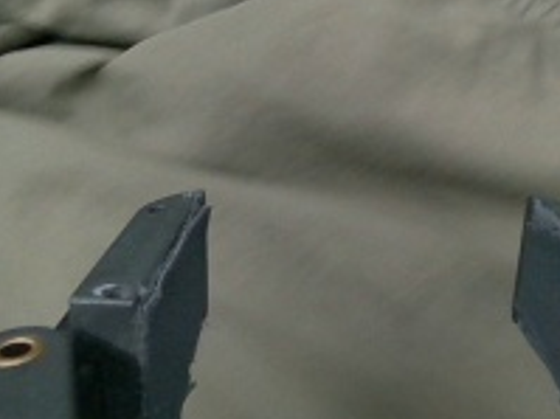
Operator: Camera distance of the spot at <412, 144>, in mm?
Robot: 167 millimetres
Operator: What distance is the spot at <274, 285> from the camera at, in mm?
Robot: 154 millimetres
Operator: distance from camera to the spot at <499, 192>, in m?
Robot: 0.165 metres
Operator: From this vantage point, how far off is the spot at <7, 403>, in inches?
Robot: 2.3 inches
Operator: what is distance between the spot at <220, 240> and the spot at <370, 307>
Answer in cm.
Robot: 4.4 centimetres
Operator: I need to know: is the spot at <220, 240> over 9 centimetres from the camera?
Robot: yes
